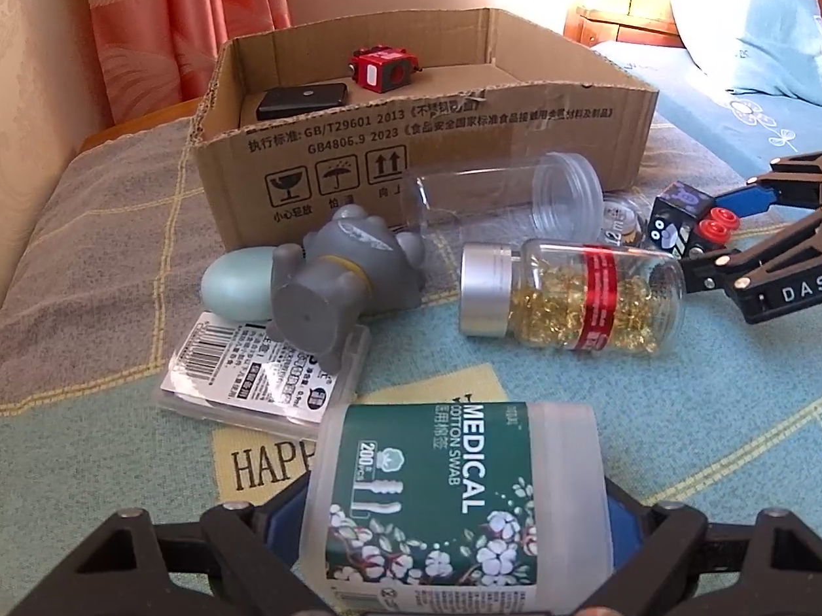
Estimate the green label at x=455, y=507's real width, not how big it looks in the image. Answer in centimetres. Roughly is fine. Approx. 5cm.
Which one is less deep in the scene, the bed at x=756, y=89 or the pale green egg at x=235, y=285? The pale green egg.
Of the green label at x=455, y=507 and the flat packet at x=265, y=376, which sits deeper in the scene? The flat packet.
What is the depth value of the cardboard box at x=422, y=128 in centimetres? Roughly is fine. Approx. 21cm.
